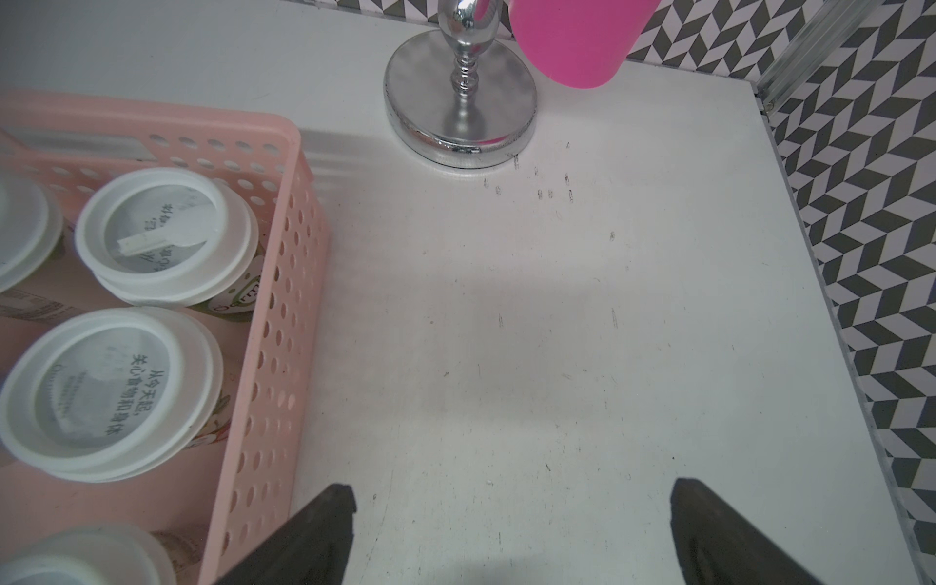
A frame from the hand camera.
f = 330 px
If the photo were rotated a quarter turn clockwise, would the broad white lid at pixel (170,277) end up nearer the bottom or top?
Answer:
Top.
Rejecting the object shown lower in the frame, which of the broad white lid at pixel (170,277) or the yogurt cup at pixel (118,391) would be chosen?
Answer:
The broad white lid.
